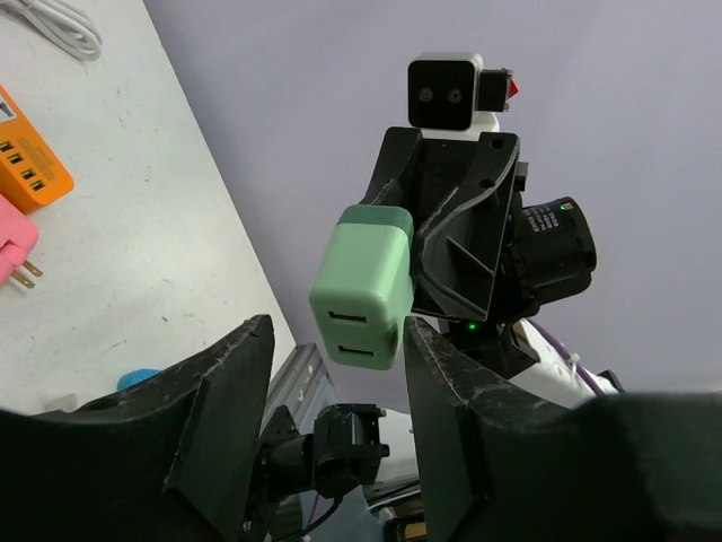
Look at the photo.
Query: If a line-scan sensor read this frame column by column starting from the right edge, which would it capture first, the pink plug near (x=18, y=232) or the green adapter near (x=362, y=290)?
Result: The green adapter.
Query: Suppose you skip the pink plug near (x=18, y=232) except when it is nearer the camera than the green adapter near (x=362, y=290). Do you skip the pink plug near (x=18, y=232)?
Result: Yes.
Query: If the pink plug near (x=18, y=232) should be pushed toward the green adapter near (x=362, y=290), do the fingers go on its right or left side in the camera image?
Result: Left.
